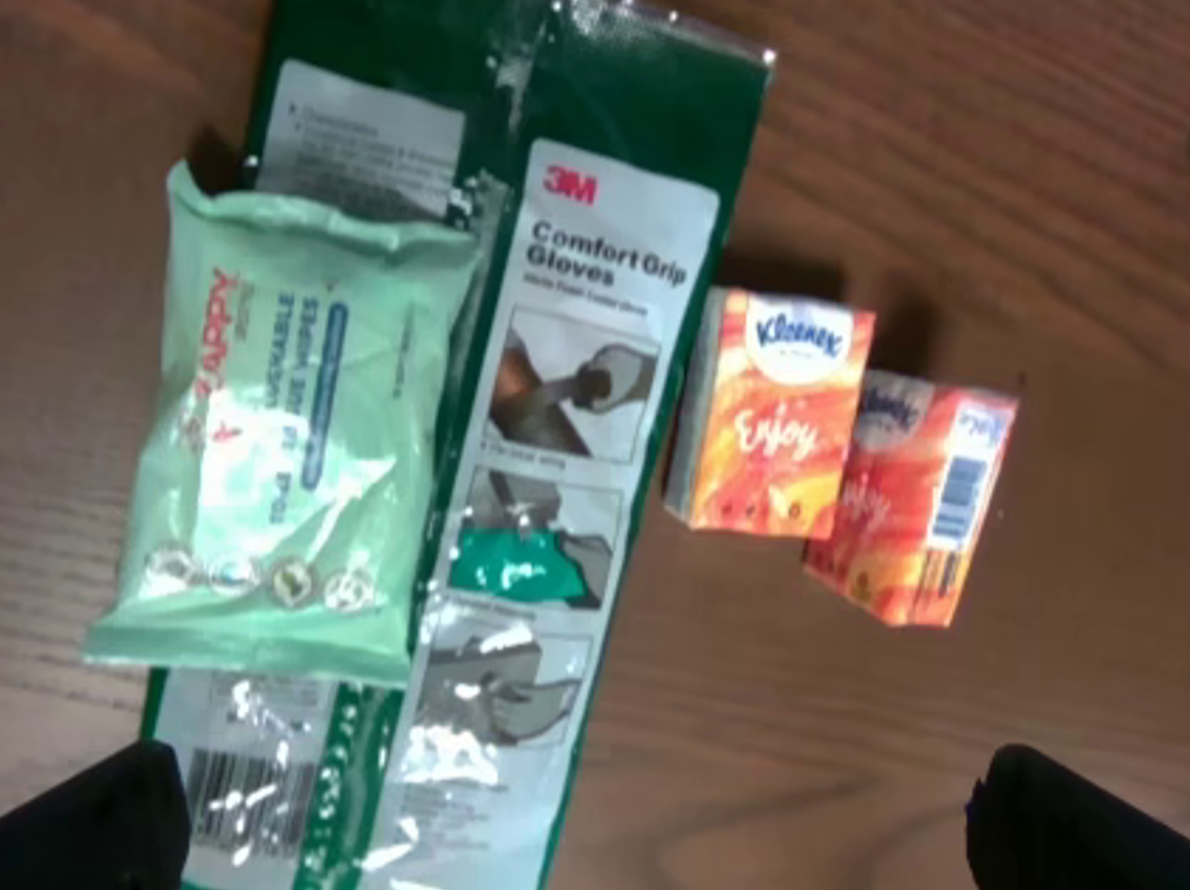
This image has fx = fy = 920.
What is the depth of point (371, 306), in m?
0.232
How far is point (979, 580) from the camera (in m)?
0.350
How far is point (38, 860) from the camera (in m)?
0.073
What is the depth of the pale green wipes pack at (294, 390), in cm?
24.3
